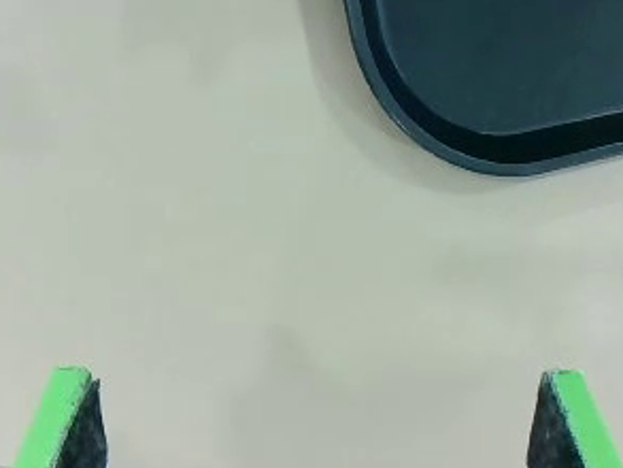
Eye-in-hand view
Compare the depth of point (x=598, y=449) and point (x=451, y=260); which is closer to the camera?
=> Point (x=598, y=449)
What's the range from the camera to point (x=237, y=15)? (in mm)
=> 255 millimetres
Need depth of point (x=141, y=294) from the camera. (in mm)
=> 263 millimetres
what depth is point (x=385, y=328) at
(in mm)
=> 281 millimetres
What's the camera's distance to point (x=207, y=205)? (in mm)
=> 263 millimetres
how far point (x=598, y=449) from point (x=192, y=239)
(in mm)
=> 182 millimetres
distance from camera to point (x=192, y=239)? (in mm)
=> 264 millimetres
